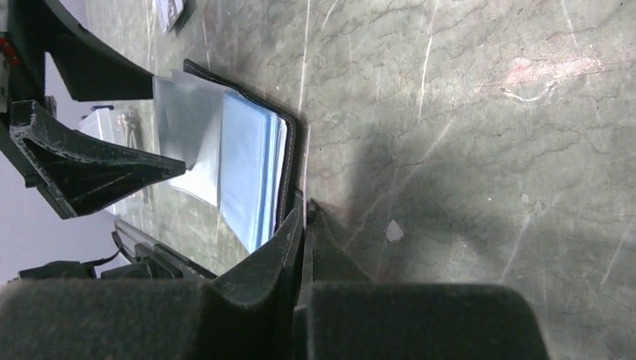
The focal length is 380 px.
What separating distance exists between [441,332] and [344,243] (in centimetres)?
16.4

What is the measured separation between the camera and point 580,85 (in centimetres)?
10.1

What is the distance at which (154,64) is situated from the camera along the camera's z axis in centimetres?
39.6

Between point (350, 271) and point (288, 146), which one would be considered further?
point (288, 146)

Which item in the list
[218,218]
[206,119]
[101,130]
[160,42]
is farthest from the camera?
[101,130]

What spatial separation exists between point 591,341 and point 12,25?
304 millimetres

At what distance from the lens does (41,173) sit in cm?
21.8

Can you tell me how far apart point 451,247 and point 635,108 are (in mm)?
73

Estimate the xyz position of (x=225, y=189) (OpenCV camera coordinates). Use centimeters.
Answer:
(-6.5, 0.6, 26.7)

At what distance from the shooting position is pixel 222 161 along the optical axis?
26.5 cm

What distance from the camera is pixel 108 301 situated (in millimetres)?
33

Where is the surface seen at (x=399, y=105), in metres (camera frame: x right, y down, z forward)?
(0.033, -0.030, 0.151)

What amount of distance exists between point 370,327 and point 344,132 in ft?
0.501

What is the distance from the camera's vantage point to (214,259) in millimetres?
348

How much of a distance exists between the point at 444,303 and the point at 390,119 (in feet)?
0.427

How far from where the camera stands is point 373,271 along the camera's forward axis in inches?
7.06

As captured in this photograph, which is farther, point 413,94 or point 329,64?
point 329,64

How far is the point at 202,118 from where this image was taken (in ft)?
0.886

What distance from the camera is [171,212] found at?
0.434 meters

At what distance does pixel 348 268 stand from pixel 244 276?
0.077 ft

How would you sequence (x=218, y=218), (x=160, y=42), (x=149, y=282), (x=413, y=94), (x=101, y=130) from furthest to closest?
(x=101, y=130) → (x=160, y=42) → (x=218, y=218) → (x=413, y=94) → (x=149, y=282)

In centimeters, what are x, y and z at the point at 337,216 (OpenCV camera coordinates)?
(1.0, 1.8, 19.4)
